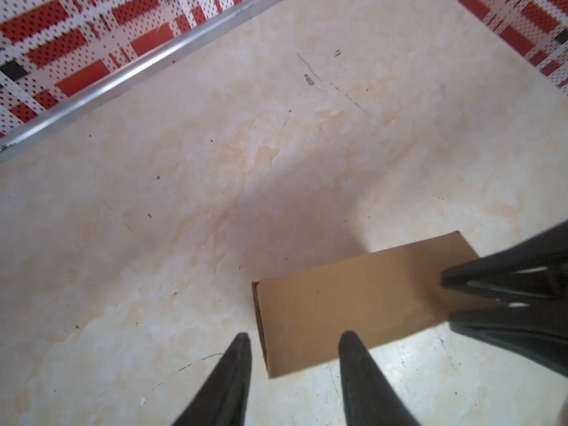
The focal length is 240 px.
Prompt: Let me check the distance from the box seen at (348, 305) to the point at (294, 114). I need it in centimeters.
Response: Best guess: 29.2 cm.

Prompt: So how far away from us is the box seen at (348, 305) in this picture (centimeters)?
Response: Depth: 13.9 cm.

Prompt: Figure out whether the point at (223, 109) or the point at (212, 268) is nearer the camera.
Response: It looks like the point at (212, 268) is nearer.

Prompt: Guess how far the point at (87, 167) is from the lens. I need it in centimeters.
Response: I'd estimate 31.6 cm.

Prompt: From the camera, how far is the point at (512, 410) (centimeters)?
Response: Around 27.7 cm.

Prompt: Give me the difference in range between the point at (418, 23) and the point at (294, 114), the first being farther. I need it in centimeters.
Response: by 7.4 cm

